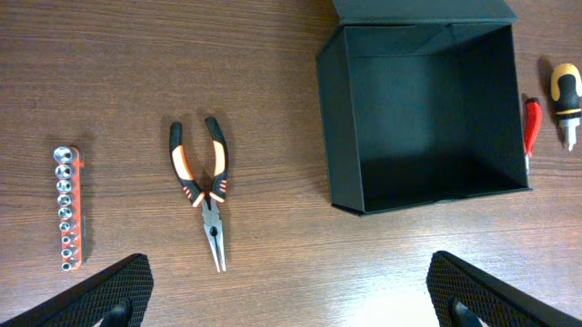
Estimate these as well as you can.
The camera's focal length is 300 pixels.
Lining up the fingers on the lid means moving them 62 mm right and 75 mm up.
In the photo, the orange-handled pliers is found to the left of the gripper.
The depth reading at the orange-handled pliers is 308 mm.
